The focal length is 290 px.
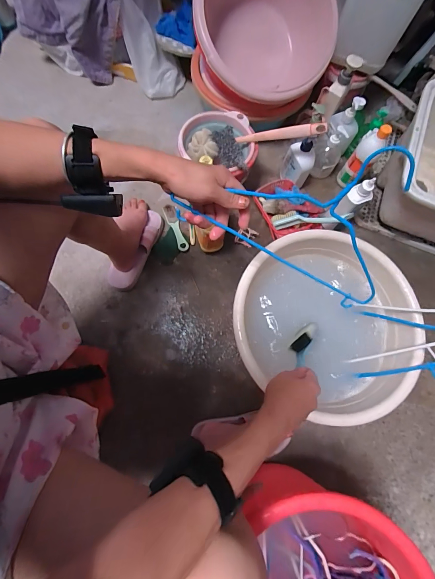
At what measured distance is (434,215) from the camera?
679mm

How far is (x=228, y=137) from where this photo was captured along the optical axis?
0.71 meters

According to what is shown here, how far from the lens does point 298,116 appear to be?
0.83 meters

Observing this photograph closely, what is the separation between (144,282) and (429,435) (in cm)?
83.8

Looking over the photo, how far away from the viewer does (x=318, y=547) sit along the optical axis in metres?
0.54

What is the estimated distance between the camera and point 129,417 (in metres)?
0.72

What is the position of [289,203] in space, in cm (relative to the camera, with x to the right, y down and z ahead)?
(21.0, -25.4, 82.5)

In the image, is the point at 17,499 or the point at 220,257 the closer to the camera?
the point at 17,499

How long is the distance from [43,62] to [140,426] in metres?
1.24

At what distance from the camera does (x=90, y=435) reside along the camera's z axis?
494mm

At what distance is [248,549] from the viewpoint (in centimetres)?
29.8

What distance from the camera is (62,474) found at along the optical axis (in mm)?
378

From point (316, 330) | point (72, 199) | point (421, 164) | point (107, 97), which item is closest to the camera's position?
point (72, 199)

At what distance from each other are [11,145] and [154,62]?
826 millimetres

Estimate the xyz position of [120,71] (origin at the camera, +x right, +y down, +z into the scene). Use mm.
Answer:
(-319, -725, 917)

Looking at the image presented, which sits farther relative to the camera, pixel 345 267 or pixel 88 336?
pixel 88 336

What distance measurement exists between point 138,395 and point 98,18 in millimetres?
1029

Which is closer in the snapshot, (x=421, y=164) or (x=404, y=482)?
(x=404, y=482)

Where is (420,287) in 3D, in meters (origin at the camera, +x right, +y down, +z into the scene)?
(0.609, -0.010, 0.860)

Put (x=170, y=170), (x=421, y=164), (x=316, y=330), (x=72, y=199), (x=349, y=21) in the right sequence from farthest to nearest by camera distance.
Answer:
1. (x=421, y=164)
2. (x=349, y=21)
3. (x=316, y=330)
4. (x=72, y=199)
5. (x=170, y=170)

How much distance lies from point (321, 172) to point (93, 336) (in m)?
0.83

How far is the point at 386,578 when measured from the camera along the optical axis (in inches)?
18.88

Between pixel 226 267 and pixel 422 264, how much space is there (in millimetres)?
596
